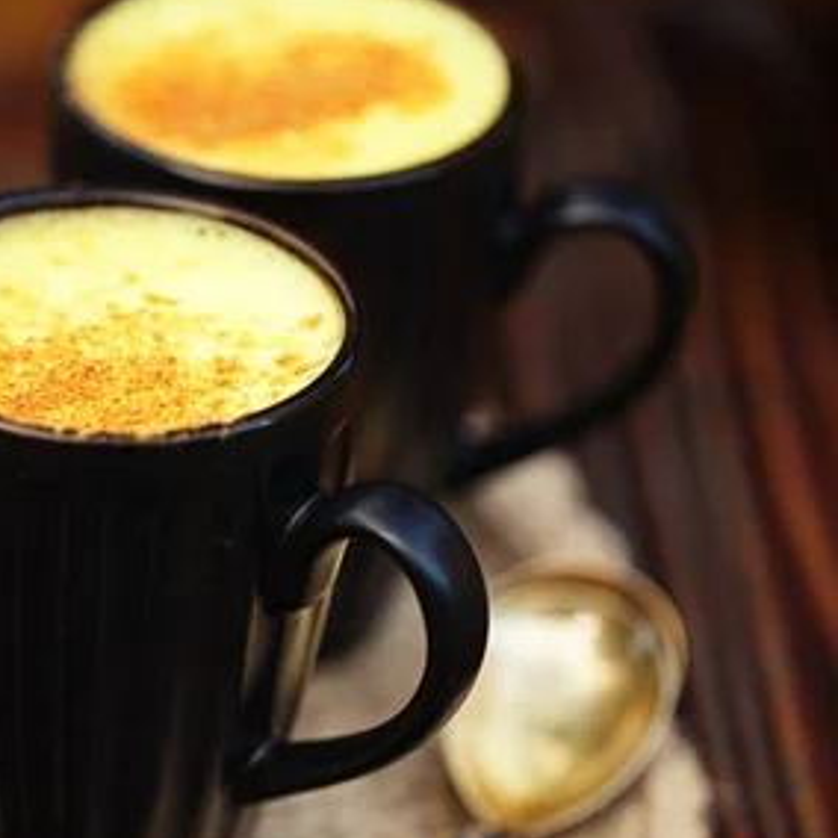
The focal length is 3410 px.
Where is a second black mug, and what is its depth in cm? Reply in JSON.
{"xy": [399, 258], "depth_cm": 57.6}
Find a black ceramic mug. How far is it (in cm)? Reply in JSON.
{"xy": [119, 621], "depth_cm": 50.1}
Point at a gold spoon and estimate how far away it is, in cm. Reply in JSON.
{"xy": [535, 789], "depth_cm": 58.3}
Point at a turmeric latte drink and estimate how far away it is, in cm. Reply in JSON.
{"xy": [107, 317], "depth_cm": 52.8}
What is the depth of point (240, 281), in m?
0.537
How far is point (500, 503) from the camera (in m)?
0.663
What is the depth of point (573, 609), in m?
0.616
